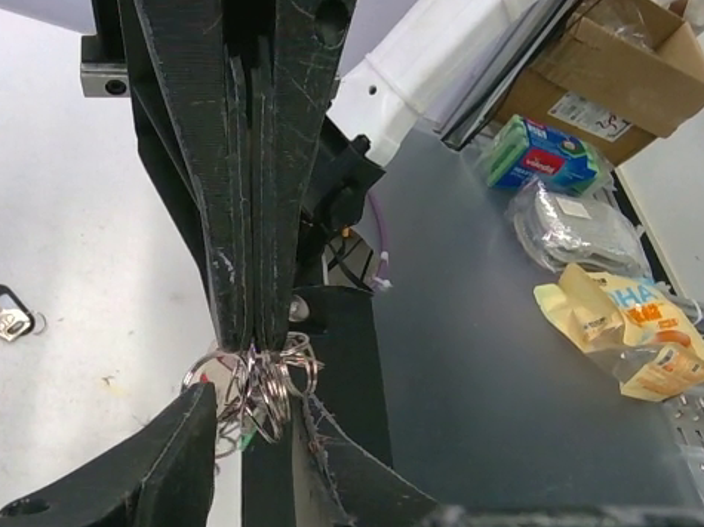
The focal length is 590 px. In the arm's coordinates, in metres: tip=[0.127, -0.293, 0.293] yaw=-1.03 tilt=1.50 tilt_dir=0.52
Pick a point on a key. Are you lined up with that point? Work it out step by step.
Key: pixel (9, 320)
Going straight down, the gripper lands at: (239, 418)
Offset right in the picture ≈ -0.110 m
Offset up in the picture ≈ 0.179 m
Picture right, in the arm's axes = (cos(yaw), sin(yaw)) = (cos(-1.03), sin(-1.03)) = (0.515, -0.857)
Picture up, in the arm's axes = (-sin(yaw), cos(yaw)) = (0.857, 0.515)
Move = offset right × picture right + offset up × picture up = -0.110 × (0.515, -0.857) + 0.179 × (0.857, 0.515) = (0.097, 0.186) m
New position = tip + move = (0.127, -0.293) + (0.097, 0.186) = (0.224, -0.107) m
Distance to move = √(0.097² + 0.186²) = 0.210 m
Lined up (within 0.02 m)? 0.210 ≥ 0.02, so no
